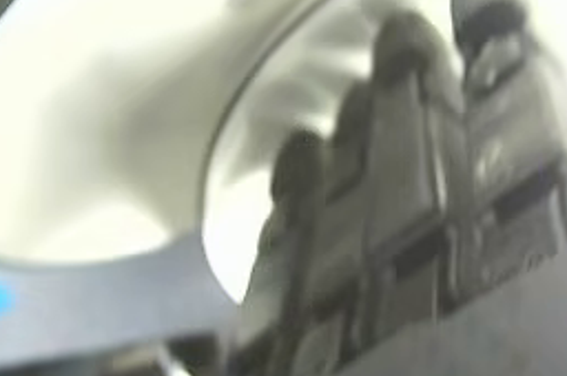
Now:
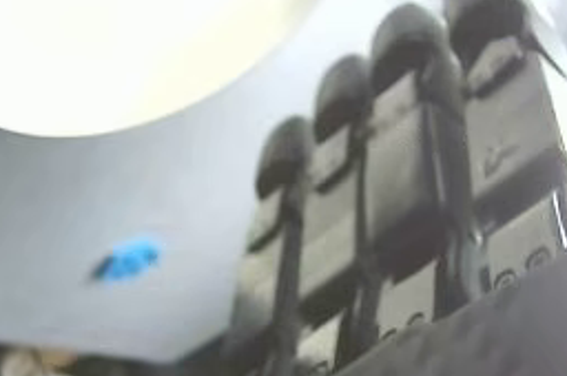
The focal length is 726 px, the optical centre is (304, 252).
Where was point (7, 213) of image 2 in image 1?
[145, 254]
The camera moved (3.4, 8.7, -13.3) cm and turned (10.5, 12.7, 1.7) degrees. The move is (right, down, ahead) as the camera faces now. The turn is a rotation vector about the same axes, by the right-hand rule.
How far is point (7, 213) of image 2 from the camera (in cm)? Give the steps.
In image 1: (145, 254)
Lens distortion: small
Without the rotation = (145, 254) rotated by (-10.5, -12.7, -1.7) degrees = (-39, 403)
Disparity in y = 403 - 213 = 190 px
Pixels from centre = 403 - 252 = 151 px
Depth = (focal length · move down - pixels from centre · move ahead) / disparity = (726 · 8.7 - 151 · (-13.3)) / 190 = (6316.2 - (-2008.3)) / 190 = 8324.5 / 190 = 43.8 cm
